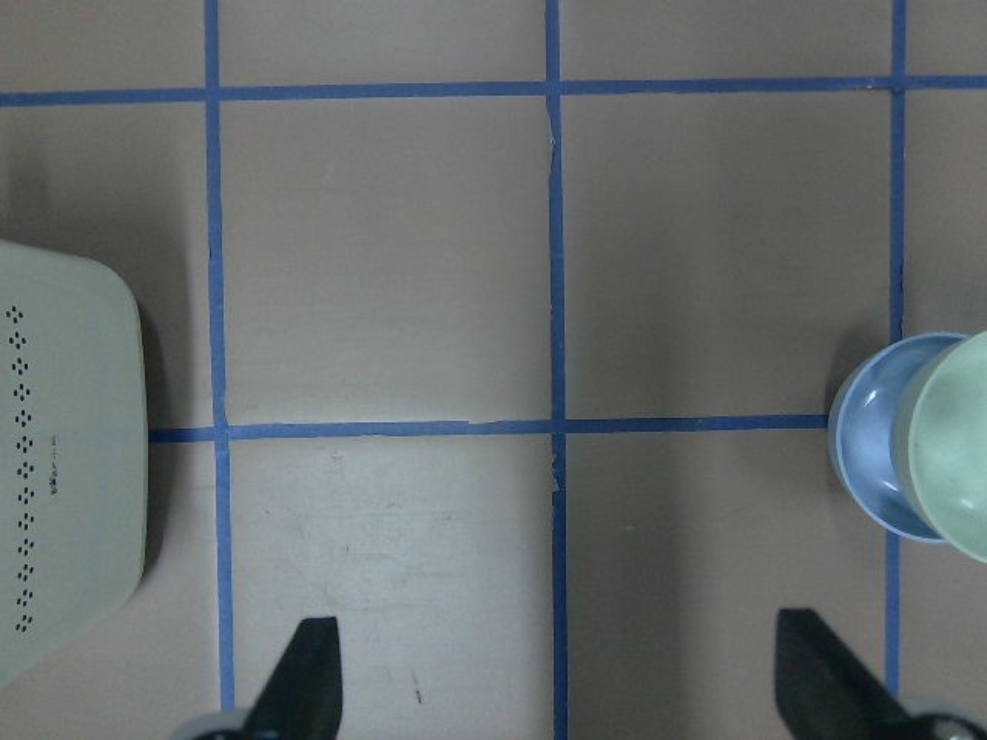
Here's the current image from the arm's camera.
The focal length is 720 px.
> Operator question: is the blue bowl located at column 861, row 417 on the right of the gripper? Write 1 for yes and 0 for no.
1
